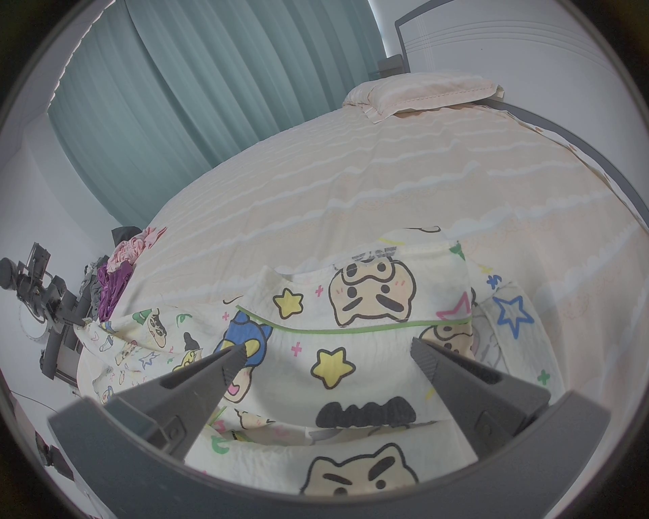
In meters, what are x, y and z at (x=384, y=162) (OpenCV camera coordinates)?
(0.085, -0.137, 0.220)

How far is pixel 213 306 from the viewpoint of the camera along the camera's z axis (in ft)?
0.520

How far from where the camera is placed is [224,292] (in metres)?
0.173

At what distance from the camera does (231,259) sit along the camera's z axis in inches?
8.06

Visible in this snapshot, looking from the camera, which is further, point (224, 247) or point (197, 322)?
point (224, 247)

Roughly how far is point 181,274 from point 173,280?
21 millimetres

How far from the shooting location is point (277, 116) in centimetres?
103.6

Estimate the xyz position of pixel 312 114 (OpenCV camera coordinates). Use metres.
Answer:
(-0.090, -1.069, 1.052)

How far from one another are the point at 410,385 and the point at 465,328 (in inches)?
1.66

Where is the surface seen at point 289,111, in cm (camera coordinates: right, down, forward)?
(-25.5, -107.4, 101.6)

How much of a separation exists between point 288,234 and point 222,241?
0.125 metres

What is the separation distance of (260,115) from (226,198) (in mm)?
1137

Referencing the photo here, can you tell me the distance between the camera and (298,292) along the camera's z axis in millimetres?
128

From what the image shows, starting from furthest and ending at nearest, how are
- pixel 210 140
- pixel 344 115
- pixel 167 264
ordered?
pixel 210 140 → pixel 344 115 → pixel 167 264

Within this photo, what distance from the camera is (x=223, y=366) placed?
67 mm

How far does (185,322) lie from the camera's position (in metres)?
0.132

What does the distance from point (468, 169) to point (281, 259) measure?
241 millimetres

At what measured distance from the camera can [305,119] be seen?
107.5 cm

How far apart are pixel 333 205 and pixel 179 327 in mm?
207

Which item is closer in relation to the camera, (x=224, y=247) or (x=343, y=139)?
(x=224, y=247)

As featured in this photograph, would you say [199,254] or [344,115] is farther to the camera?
[344,115]

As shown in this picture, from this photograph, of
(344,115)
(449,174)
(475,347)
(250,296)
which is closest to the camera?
(475,347)

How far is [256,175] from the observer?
15.21 inches
